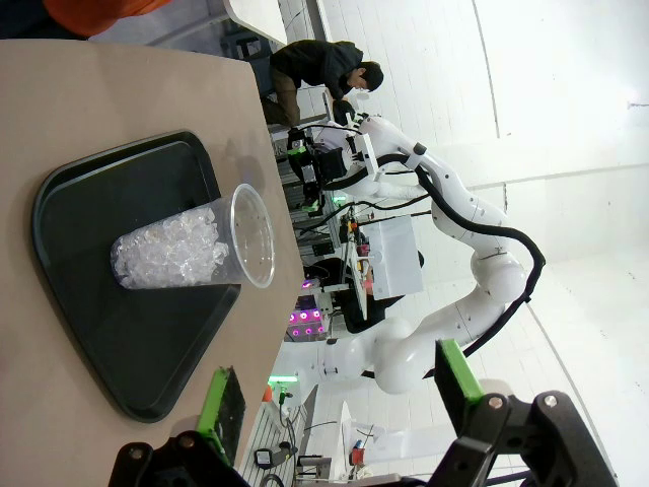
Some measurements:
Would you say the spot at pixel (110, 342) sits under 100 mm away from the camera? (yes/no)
no
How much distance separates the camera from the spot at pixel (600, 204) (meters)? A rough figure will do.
3.68 m
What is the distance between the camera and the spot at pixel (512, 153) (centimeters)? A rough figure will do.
367 cm
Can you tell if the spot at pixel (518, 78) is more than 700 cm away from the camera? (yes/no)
no
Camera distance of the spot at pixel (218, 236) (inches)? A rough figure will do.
11 in
